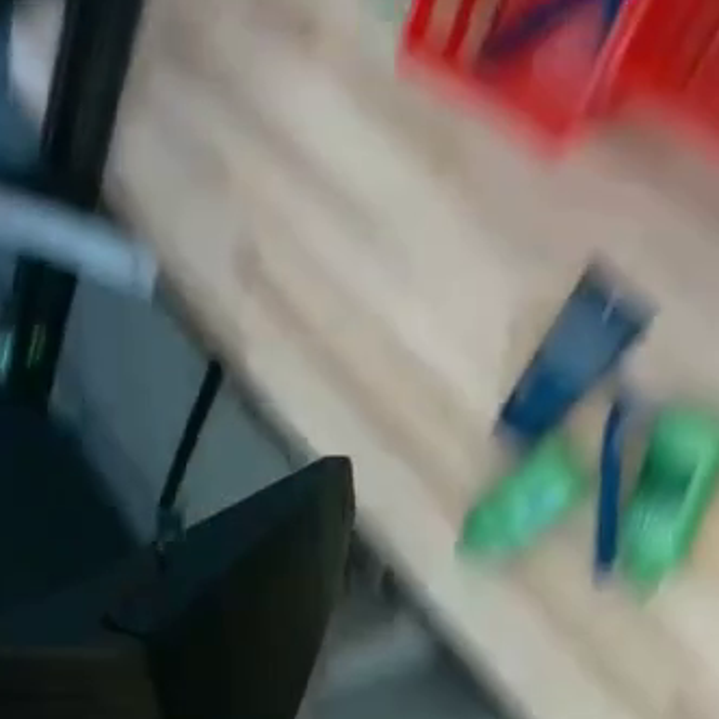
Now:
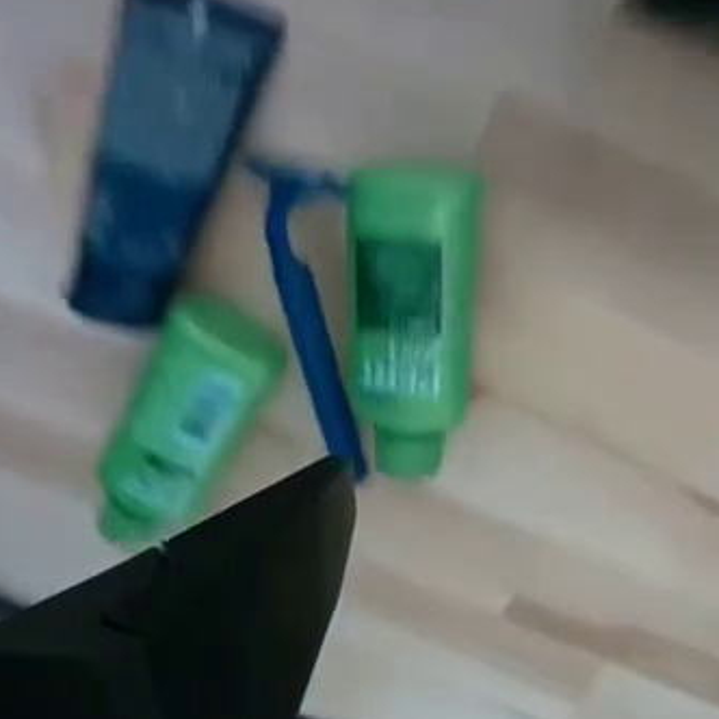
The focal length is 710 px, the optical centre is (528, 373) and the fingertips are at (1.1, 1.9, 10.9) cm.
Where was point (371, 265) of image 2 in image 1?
[657, 455]
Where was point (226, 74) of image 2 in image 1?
[611, 338]
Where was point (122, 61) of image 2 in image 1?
[564, 312]
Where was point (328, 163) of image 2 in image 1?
[651, 395]
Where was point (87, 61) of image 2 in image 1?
[548, 299]
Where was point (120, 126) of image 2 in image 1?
[551, 347]
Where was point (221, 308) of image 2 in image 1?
[567, 448]
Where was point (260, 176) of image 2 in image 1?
[611, 392]
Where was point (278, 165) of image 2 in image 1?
[621, 395]
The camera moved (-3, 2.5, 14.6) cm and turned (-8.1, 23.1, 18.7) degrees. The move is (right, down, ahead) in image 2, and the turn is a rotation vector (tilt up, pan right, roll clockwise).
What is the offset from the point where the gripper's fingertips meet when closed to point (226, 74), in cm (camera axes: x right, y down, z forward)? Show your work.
Match in image 1: (611, 338)
Lens distortion: small
Without the rotation = (611, 338) rotated by (8.1, -23.1, -18.7) degrees = (288, 255)
Shift in y = 255 - 74 = 181 px
Pixels from centre = 255 - 373 = -118 px
Depth = (focal length * move down - pixels from centre * move ahead) / shift = (710 * 2.5 - (-118) * 14.6) / 181 = (1775 - (-1722.8)) / 181 = 3497.8 / 181 = 19.3 cm
Right of the camera = (x - centre x) * depth / focal length = (226 - 528) * 19.3 / 710 = -8.2 cm
Down from the camera = (y - centre y) * depth / focal length = (74 - 373) * 19.3 / 710 = -8.1 cm
Offset = (right, down, depth) - fingertips = (-8.2, -8.1, 19.3) - (1.1, 1.9, 10.9) = (-9.3, -10.0, 8.4) cm
Between the fingers? no
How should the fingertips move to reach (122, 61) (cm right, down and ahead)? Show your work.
Match in image 1: (564, 312)
Lens distortion: small
Without the rotation = (564, 312) rotated by (8.1, -23.1, -18.7) degrees = (227, 242)
Shift in y = 242 - 61 = 181 px
Pixels from centre = 242 - 373 = -131 px
Depth = (focal length * move down - pixels from centre * move ahead) / shift = (710 * 2.5 - (-131) * 14.6) / 181 = (1775 - (-1912.6)) / 181 = 3687.6 / 181 = 20.4 cm
Right of the camera ≈ -11.8 cm
Down from the camera ≈ -9.1 cm
Offset = (right, down, depth) - fingertips = (-11.8, -9.1, 20.4) - (1.1, 1.9, 10.9) = (-12.9, -11.0, 9.5) cm
Between the fingers? no
